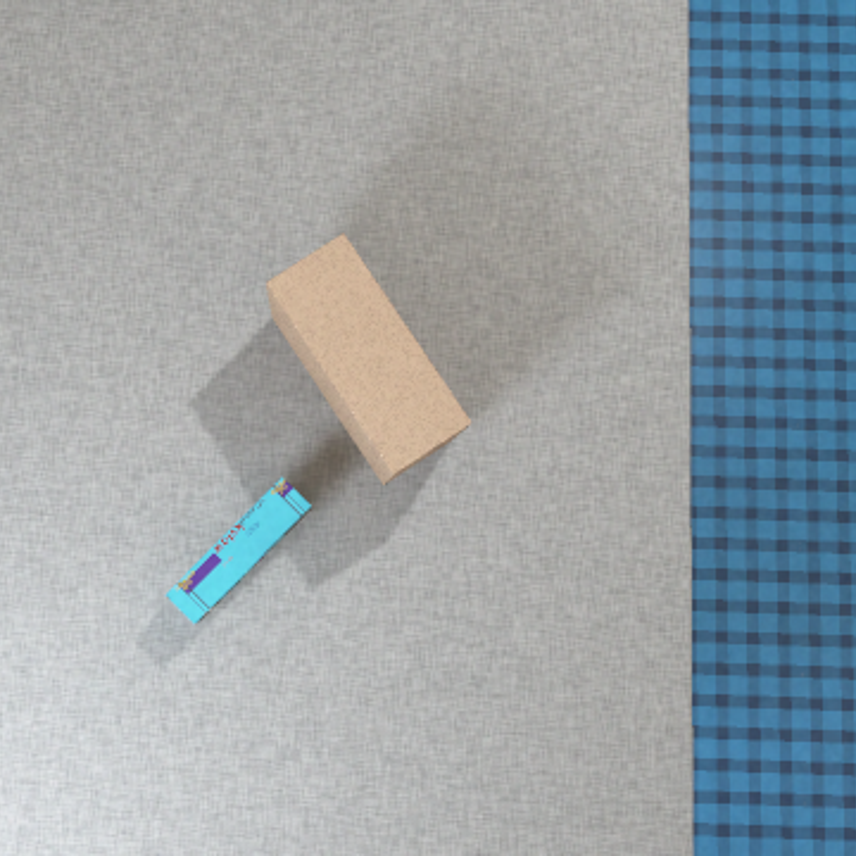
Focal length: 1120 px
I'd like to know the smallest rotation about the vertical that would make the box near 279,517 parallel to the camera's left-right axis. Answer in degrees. Around 46°
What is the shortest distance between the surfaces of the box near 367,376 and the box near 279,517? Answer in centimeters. Around 7.6 centimetres
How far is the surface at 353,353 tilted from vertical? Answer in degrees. Around 90°
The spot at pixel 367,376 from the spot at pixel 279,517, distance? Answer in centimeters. Around 17.4 centimetres
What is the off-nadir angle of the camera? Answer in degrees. Around 9°
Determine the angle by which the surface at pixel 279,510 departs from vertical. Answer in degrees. Around 89°
